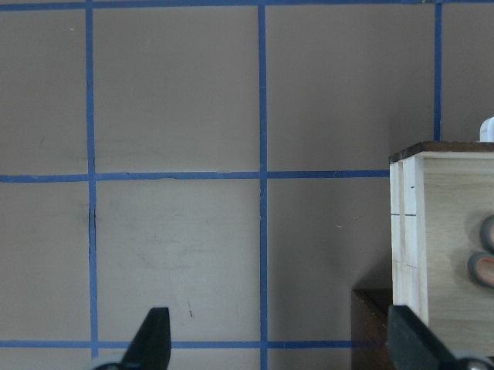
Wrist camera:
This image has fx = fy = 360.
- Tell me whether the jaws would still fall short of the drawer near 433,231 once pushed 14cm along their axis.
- yes
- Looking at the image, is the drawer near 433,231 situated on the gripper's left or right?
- right
